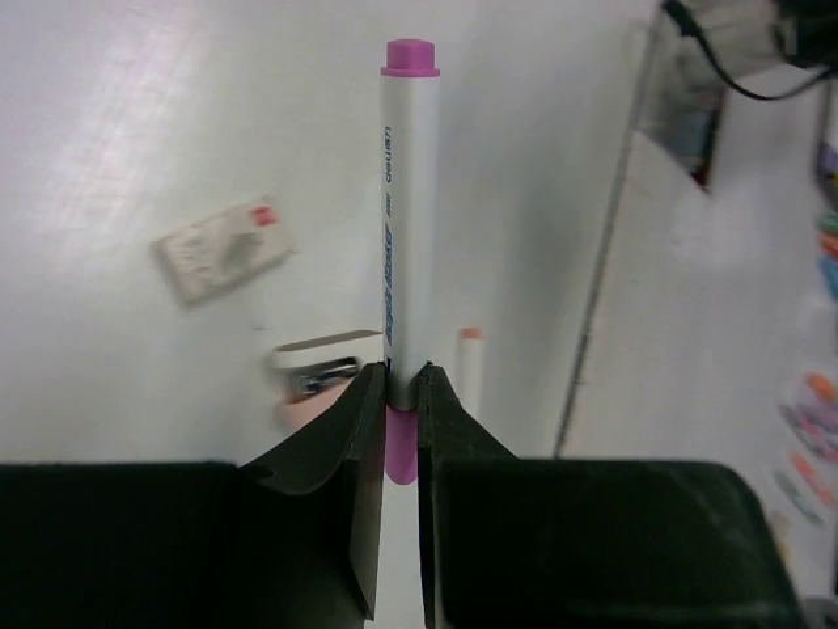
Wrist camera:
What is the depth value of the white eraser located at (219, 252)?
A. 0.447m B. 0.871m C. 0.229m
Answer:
C
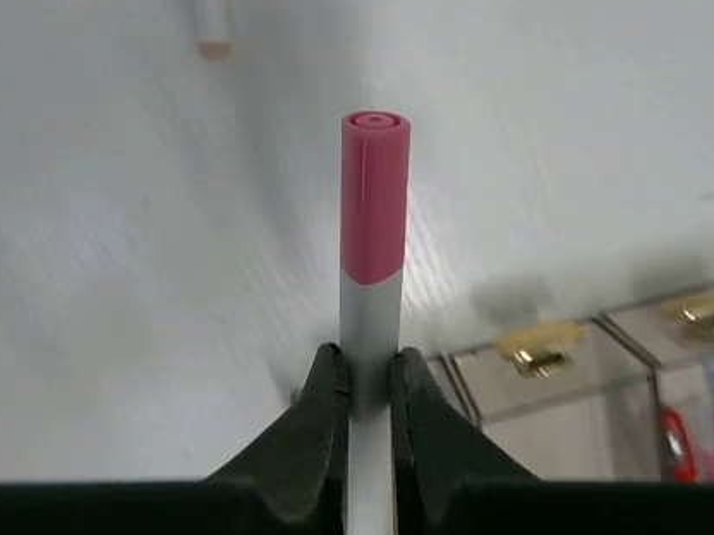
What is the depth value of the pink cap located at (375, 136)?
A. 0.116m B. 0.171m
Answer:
A
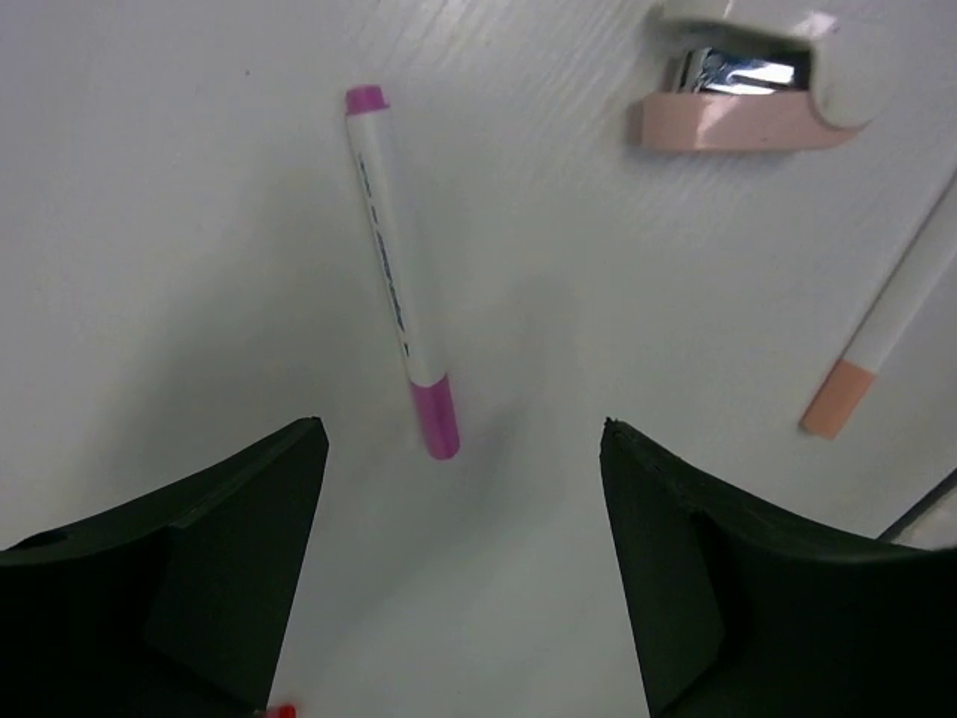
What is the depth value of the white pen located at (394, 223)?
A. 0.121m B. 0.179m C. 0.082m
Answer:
B
